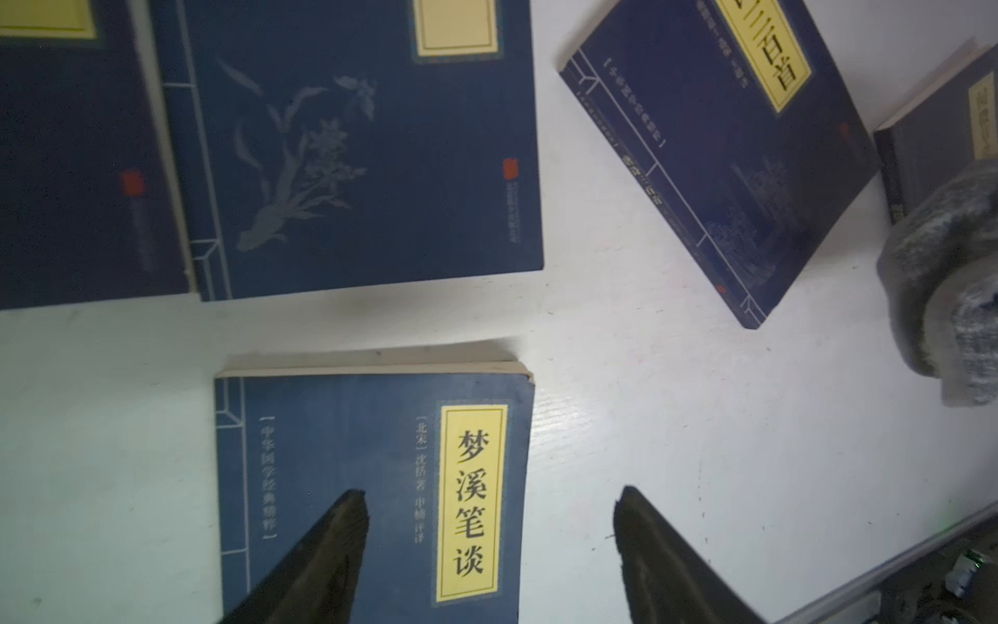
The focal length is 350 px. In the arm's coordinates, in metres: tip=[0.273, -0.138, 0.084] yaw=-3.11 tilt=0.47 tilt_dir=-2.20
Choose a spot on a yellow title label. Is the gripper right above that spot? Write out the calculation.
Yellow title label: pixel (473, 425)
Going straight down, the gripper lands at: (449, 409)
Error right in the image ≈ 0.011 m
Error up in the image ≈ -0.008 m
Image right, in the arm's axes = (cos(yaw), sin(yaw)) = (cos(-3.11), sin(-3.11)) = (-1.000, -0.032)
Image up, in the arm's axes = (-sin(yaw), cos(yaw)) = (0.032, -1.000)
Move = error right × image right + error up × image up = 0.011 × (-1.000, -0.032) + (-0.008) × (0.032, -1.000) = (-0.011, 0.008) m
Goal = tip + move = (0.273, -0.138) + (-0.011, 0.008) = (0.262, -0.130) m
Length of the move = √((-0.011)² + 0.008²) = 0.014 m
Lined up (within 0.02 m)? 0.014 < 0.02, so yes
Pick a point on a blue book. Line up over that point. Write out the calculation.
Blue book: pixel (410, 434)
Going straight down, the gripper lands at: (449, 409)
Error right in the image ≈ -0.017 m
Error up in the image ≈ -0.010 m
Image right, in the arm's axes = (cos(yaw), sin(yaw)) = (cos(-3.11), sin(-3.11)) = (-1.000, -0.032)
Image up, in the arm's axes = (-sin(yaw), cos(yaw)) = (0.032, -1.000)
Move = error right × image right + error up × image up = -0.017 × (-1.000, -0.032) + (-0.010) × (0.032, -1.000) = (0.017, 0.011) m
Goal = tip + move = (0.273, -0.138) + (0.017, 0.011) = (0.290, -0.127) m
Length of the move = √(0.017² + 0.011²) = 0.02025 m
Lined up before moving (within 0.02 m)? 0.02025 ≥ 0.02, so no
